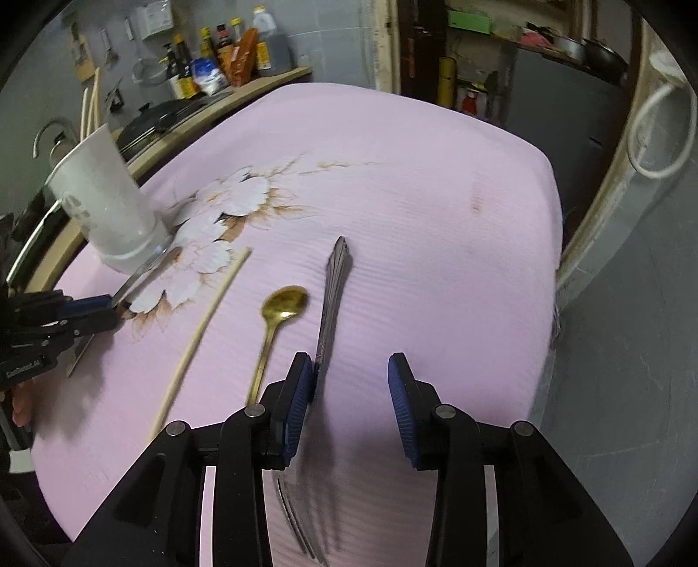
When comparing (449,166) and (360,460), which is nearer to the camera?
(360,460)

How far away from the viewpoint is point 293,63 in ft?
1.937

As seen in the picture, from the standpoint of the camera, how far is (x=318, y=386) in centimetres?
12.6

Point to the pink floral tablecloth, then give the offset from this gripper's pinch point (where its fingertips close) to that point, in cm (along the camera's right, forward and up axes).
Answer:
[414, 196], offset (5.2, 6.7, 11.1)

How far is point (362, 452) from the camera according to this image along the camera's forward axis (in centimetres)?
10.6

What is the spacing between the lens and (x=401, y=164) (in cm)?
22.2

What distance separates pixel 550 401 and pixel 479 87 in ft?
5.588

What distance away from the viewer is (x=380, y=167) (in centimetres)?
22.1

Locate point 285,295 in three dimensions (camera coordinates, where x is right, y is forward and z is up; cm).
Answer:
(-3.6, 15.8, -0.3)

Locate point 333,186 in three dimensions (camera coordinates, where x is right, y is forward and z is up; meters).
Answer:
(-0.011, 0.213, 0.088)

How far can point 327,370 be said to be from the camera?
0.429ft

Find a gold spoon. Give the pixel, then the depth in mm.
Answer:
(279, 318), 150 mm

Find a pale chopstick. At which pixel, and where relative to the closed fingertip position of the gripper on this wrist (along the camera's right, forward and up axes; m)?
[202,326], offset (-0.095, 0.027, 0.014)

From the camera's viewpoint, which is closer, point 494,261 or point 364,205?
point 494,261

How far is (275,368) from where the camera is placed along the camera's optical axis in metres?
0.135

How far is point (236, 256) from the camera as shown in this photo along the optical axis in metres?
0.186

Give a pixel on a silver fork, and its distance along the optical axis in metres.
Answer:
(331,301), 0.150 metres

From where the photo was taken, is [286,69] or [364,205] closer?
[364,205]

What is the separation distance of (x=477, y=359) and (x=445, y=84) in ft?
5.507

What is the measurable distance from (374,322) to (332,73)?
80.6 cm

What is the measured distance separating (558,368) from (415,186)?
3.079ft
